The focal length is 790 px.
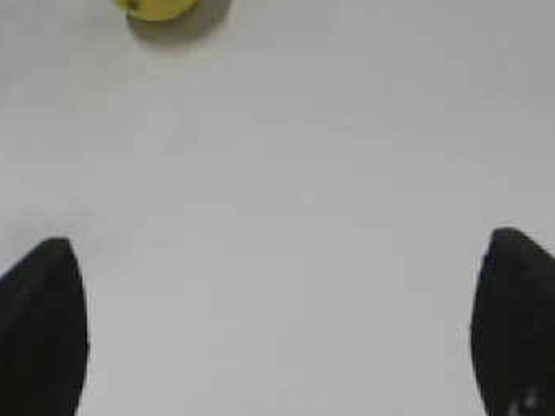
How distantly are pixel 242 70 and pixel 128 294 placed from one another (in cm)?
13.9

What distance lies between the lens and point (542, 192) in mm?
371

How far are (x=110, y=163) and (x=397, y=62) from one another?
160mm

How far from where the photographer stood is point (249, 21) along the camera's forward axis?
441mm

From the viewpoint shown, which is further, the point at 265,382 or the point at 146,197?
the point at 146,197

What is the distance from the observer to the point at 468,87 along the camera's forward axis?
407 mm

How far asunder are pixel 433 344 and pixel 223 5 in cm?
22.9

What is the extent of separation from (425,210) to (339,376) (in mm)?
89

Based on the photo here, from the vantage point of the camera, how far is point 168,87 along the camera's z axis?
418mm

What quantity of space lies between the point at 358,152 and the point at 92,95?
0.475 feet

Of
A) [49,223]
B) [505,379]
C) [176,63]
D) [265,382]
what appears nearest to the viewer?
[505,379]

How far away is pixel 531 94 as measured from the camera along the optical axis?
15.88 inches

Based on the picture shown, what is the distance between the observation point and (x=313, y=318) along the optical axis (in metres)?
0.344

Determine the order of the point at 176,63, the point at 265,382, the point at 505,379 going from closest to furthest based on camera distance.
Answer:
the point at 505,379 < the point at 265,382 < the point at 176,63

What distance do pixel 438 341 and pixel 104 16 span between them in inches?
10.28

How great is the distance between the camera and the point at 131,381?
1.098 feet

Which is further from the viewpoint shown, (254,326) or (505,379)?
(254,326)

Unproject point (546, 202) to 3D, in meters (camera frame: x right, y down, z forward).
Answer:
(0.125, -0.003, 0.369)

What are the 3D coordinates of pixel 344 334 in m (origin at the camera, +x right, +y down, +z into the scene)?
(0.028, 0.053, 0.339)

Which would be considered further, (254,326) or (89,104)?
(89,104)

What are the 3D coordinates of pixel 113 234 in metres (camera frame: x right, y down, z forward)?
(-0.076, 0.012, 0.371)

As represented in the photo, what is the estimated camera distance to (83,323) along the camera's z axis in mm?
122

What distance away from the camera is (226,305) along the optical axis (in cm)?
34.9
